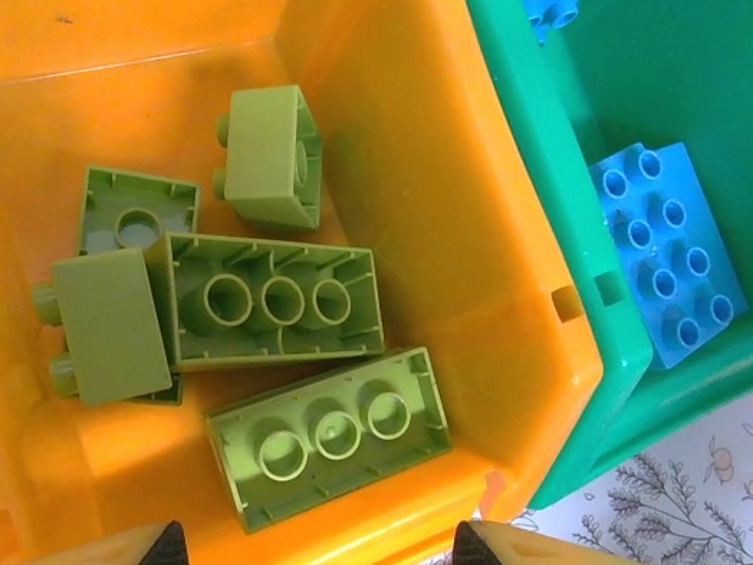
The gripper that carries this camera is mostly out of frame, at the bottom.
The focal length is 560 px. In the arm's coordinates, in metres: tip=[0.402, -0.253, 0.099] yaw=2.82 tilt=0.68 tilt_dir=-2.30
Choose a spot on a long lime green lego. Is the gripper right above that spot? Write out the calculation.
Long lime green lego: at (296, 446)
Where the gripper would land: (257, 510)
Error right in the picture ≈ 0.010 m
Error up in the picture ≈ 0.016 m
Picture right, in the arm's axes = (cos(yaw), sin(yaw)) = (cos(2.82), sin(2.82)) = (-0.949, 0.316)
Picture up, in the arm's axes = (-sin(yaw), cos(yaw)) = (-0.316, -0.949)
Move = error right · picture right + error up · picture up = 0.010 · (-0.949, 0.316) + 0.016 · (-0.316, -0.949) = (-0.015, -0.012) m
Target = tip + move = (0.402, -0.253) + (-0.015, -0.012) = (0.387, -0.265) m
Length of the move = √((-0.015)² + (-0.012)²) = 0.019 m
Lined up (within 0.02 m)? 0.019 < 0.02, so yes
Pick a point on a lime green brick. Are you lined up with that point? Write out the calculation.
Lime green brick: at (268, 180)
Where the gripper would land: (257, 510)
Error right in the picture ≈ 0.001 m
Error up in the picture ≈ 0.086 m
Picture right, in the arm's axes = (cos(yaw), sin(yaw)) = (cos(2.82), sin(2.82)) = (-0.949, 0.316)
Picture up, in the arm's axes = (-sin(yaw), cos(yaw)) = (-0.316, -0.949)
Move = error right · picture right + error up · picture up = 0.001 · (-0.949, 0.316) + 0.086 · (-0.316, -0.949) = (-0.028, -0.081) m
Target = tip + move = (0.402, -0.253) + (-0.028, -0.081) = (0.374, -0.334) m
Length of the move = √((-0.028)² + (-0.081)²) = 0.086 m
Lined up (within 0.02 m)? 0.086 ≥ 0.02, so no
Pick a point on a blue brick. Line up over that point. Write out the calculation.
Blue brick: at (673, 255)
Where the gripper would land: (257, 510)
Error right in the picture ≈ 0.126 m
Error up in the picture ≈ 0.071 m
Picture right, in the arm's axes = (cos(yaw), sin(yaw)) = (cos(2.82), sin(2.82)) = (-0.949, 0.316)
Picture up, in the arm's axes = (-sin(yaw), cos(yaw)) = (-0.316, -0.949)
Move = error right · picture right + error up · picture up = 0.126 · (-0.949, 0.316) + 0.071 · (-0.316, -0.949) = (-0.142, -0.028) m
Target = tip + move = (0.402, -0.253) + (-0.142, -0.028) = (0.260, -0.281) m
Length of the move = √((-0.142)² + (-0.028)²) = 0.145 m
Lined up to begin with (within 0.02 m)? 0.145 ≥ 0.02, so no
